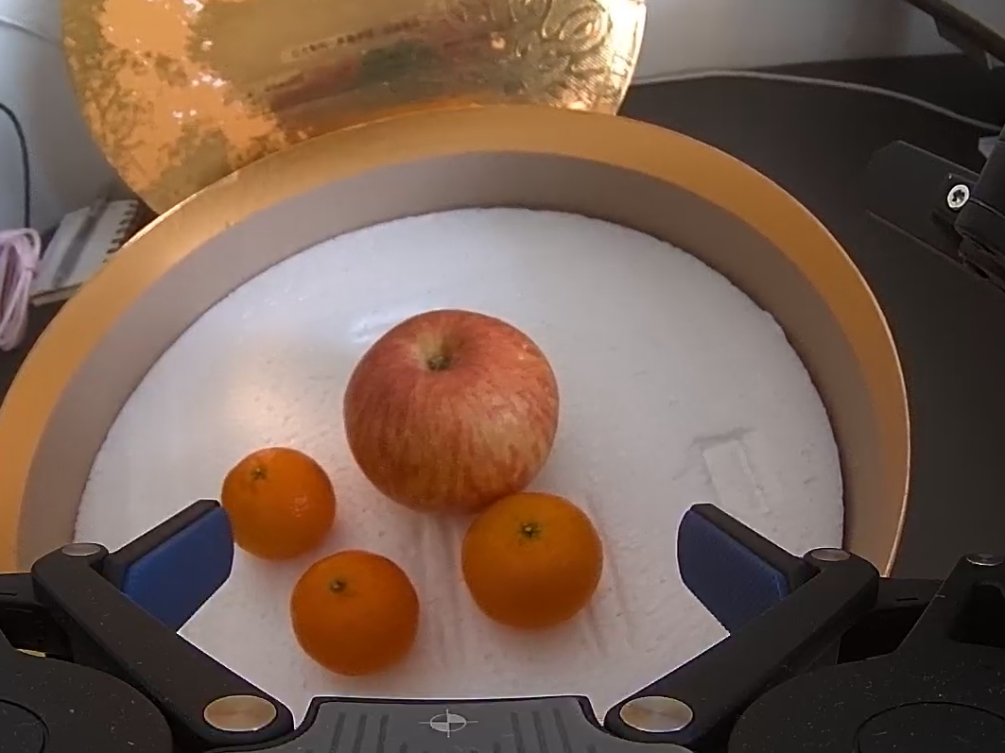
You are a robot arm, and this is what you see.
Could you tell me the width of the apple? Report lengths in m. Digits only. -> 0.077
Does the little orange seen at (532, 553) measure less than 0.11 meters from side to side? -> yes
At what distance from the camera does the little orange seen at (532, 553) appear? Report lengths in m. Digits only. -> 0.218
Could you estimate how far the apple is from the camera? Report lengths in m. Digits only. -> 0.234
